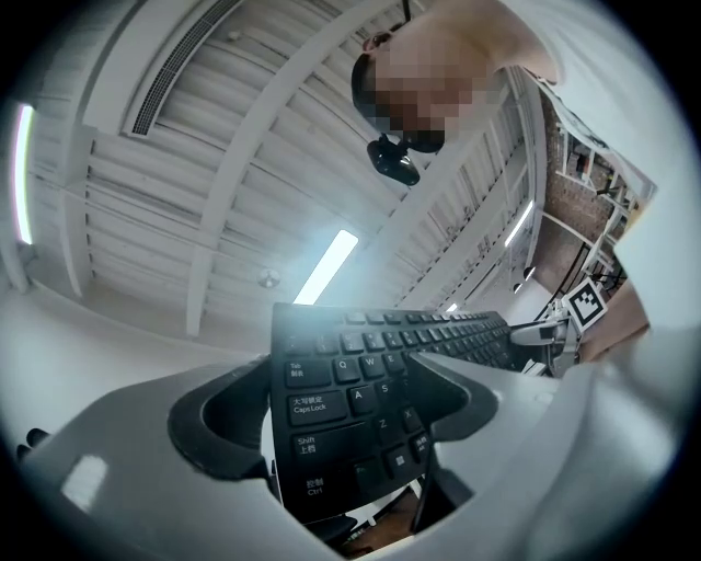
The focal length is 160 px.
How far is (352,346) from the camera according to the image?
0.10m

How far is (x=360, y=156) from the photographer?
1.35 m

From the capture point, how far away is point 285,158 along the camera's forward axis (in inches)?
45.48

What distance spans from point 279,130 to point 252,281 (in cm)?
148.6

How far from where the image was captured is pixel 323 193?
1.45 meters

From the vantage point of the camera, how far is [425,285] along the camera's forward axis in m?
2.83

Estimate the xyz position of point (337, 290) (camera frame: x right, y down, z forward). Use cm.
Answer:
(-9.3, 16.9, 223.0)

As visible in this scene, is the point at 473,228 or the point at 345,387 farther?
the point at 473,228

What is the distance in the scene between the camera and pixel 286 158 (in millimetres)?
1160

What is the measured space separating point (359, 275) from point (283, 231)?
1.02m

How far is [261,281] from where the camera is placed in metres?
1.15

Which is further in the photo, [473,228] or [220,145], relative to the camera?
[473,228]

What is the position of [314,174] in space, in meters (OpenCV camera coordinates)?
(-0.266, -0.930, 1.325)

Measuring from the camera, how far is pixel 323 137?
1.15 metres

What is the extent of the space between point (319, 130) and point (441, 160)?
4.472 feet

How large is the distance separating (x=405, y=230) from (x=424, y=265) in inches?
50.74

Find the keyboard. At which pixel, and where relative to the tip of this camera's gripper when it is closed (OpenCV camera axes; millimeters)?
(356,384), offset (-1, 10, -21)

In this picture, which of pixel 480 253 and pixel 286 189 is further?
pixel 480 253
